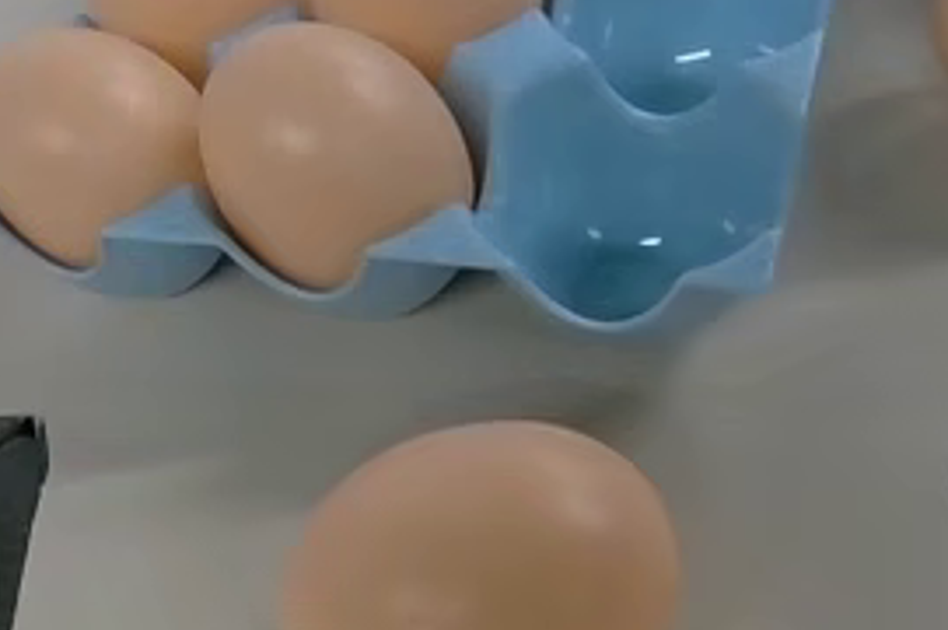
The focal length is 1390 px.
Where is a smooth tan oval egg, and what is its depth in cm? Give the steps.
Pixel: (484, 586)
Endpoints: (285, 588), (676, 588)
Apparent span = 676 - 285 = 391 px
Actual span ~ 4.5 cm
Depth = focal length * actual span / apparent span = 1390 * 4.5 / 391 = 16.0 cm
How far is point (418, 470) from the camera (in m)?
0.16
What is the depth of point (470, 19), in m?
0.23
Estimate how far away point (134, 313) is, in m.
0.26
